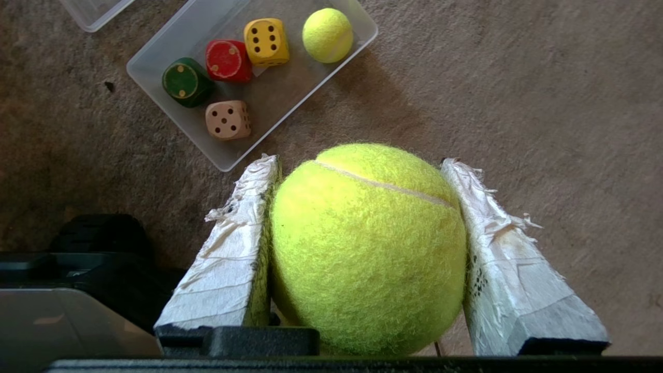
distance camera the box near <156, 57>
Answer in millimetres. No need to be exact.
424 mm
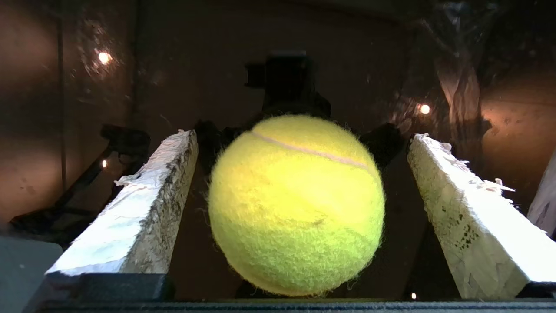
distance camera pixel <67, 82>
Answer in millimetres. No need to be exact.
248 mm
